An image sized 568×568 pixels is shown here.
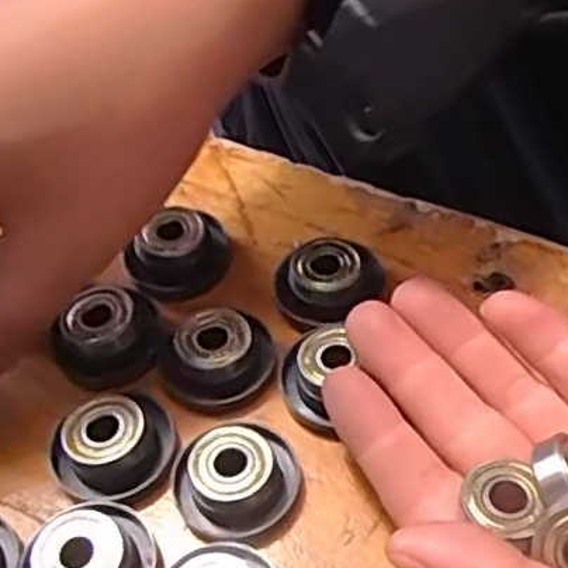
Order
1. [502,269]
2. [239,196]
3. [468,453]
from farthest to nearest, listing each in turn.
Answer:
[239,196] → [502,269] → [468,453]

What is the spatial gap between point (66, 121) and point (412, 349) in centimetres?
9.6

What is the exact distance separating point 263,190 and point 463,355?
0.107m

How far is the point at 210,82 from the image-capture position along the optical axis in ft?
0.671

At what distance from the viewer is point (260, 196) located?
0.288 metres

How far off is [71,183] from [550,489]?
127 mm

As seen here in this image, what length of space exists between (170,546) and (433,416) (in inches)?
2.99

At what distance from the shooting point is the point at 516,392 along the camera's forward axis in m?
0.205

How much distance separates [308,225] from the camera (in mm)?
278

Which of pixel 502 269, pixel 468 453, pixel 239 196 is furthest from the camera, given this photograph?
pixel 239 196

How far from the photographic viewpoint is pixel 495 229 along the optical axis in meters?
0.267

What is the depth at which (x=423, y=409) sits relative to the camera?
0.664ft

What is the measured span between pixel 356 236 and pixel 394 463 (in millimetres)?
97

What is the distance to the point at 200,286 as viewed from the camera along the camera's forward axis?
0.866 feet

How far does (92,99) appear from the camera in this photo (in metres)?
0.191

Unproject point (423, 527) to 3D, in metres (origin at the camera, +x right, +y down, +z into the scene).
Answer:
(0.029, 0.050, 0.165)

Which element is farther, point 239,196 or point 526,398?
point 239,196

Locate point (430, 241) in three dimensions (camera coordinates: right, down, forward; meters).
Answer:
(0.047, -0.014, 0.268)

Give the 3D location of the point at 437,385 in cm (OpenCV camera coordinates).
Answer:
(3.9, 2.5, 20.4)

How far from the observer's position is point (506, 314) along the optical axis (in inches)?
8.20

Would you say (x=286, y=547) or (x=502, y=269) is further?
(x=502, y=269)

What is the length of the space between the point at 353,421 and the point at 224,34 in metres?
0.095

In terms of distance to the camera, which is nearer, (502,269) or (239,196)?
(502,269)
